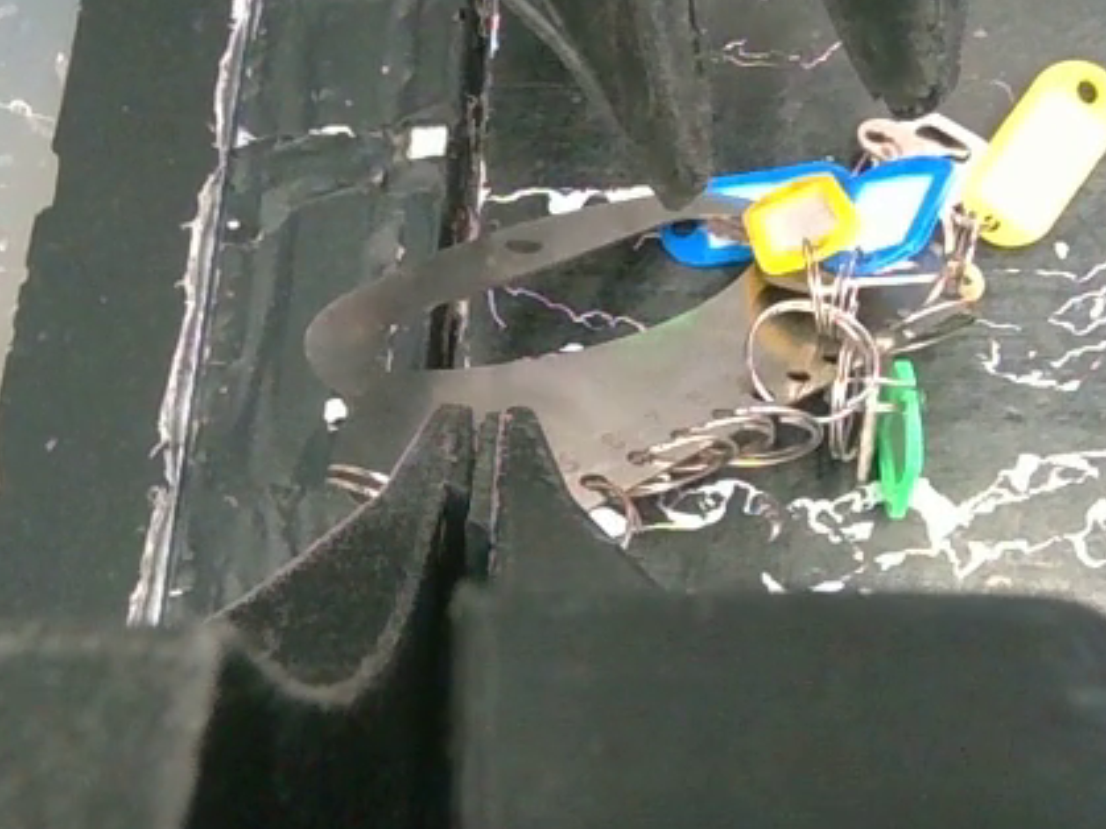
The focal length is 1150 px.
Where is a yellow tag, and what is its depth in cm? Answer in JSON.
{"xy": [1062, 125], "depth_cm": 26.3}
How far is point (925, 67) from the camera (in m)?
0.157
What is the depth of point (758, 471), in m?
0.259
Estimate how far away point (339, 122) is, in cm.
31.0
